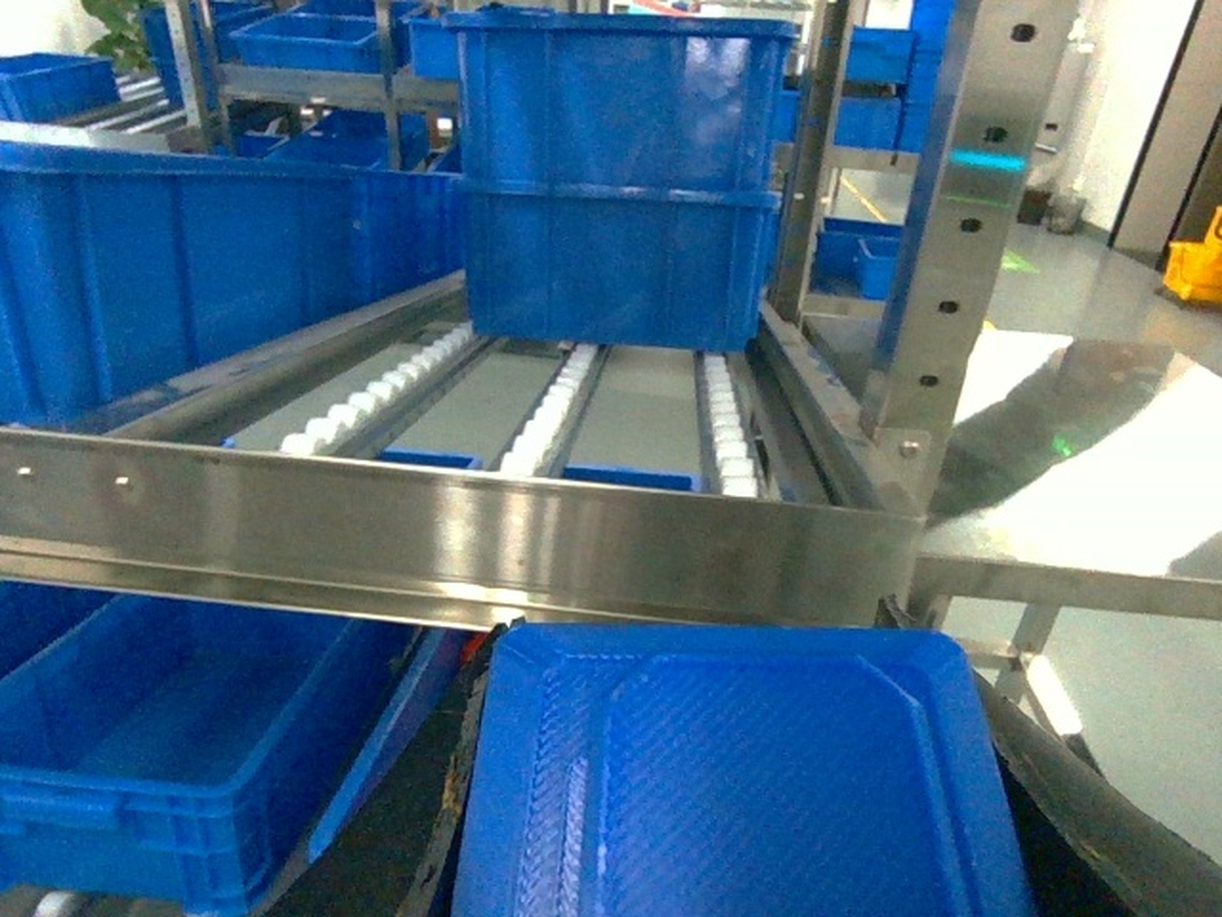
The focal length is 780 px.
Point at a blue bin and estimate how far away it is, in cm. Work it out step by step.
Position in the image: (619, 182)
Edges: (463, 171), (768, 186)
Span in the image = sqrt((768 - 463)^2 + (186 - 171)^2) = 305 px
Physical span: about 32.7 cm
Depth = focal length * physical span / span in the image = 780 * 32.7 / 305 = 83.6 cm
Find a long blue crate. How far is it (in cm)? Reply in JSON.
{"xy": [191, 266], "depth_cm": 58.5}
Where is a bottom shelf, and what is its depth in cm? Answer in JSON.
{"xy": [566, 411], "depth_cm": 67.8}
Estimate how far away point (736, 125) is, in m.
0.79
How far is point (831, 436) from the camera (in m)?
0.57
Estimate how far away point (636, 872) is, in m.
0.06
